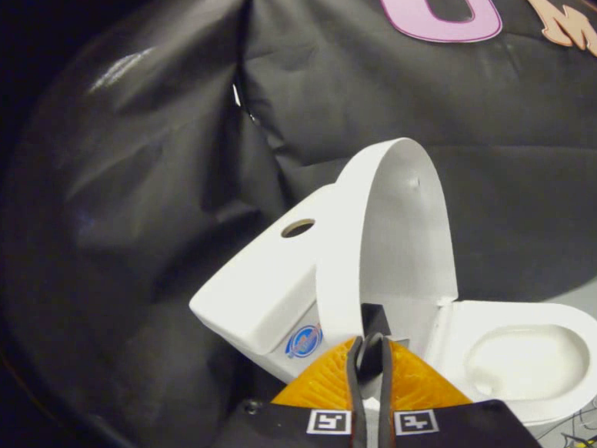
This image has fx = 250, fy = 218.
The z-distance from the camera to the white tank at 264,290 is 23.9 centimeters.
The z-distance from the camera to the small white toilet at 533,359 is 27.4 centimeters.
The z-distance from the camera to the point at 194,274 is 39.2 centimeters.
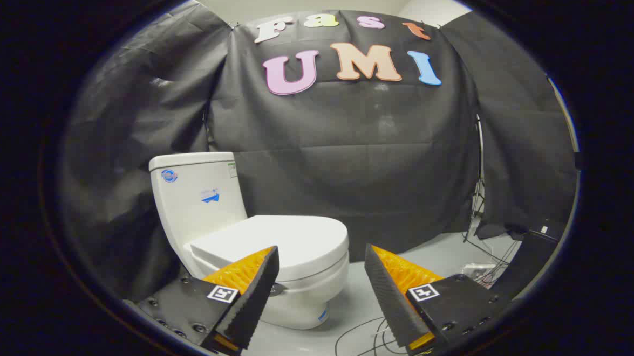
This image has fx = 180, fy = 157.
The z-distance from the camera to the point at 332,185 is 84.3 centimeters.
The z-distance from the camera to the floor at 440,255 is 76.5 centimeters.
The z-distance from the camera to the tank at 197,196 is 49.9 centimeters.
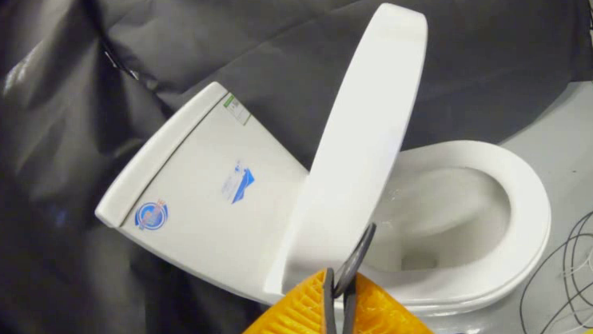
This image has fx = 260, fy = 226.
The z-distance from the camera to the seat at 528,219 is 23.3 centimeters.
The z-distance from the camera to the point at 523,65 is 52.6 centimeters.
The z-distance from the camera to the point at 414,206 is 45.9 centimeters.
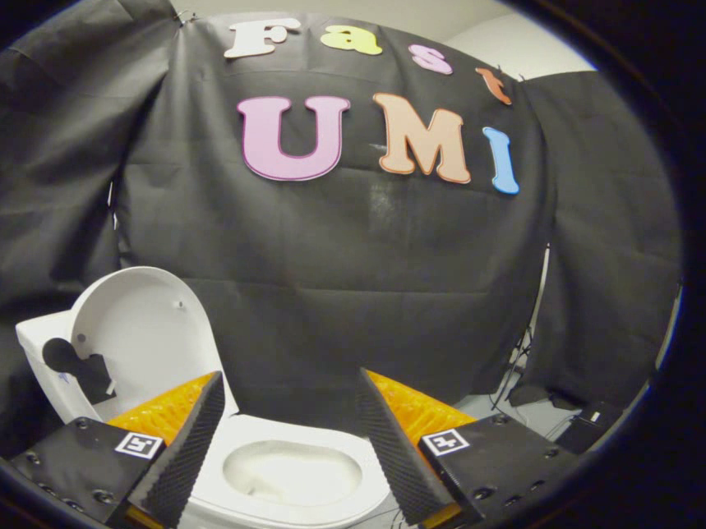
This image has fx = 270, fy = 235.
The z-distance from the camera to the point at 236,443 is 36.7 centimeters.
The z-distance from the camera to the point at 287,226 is 68.9 centimeters.
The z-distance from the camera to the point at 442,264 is 81.6 centimeters.
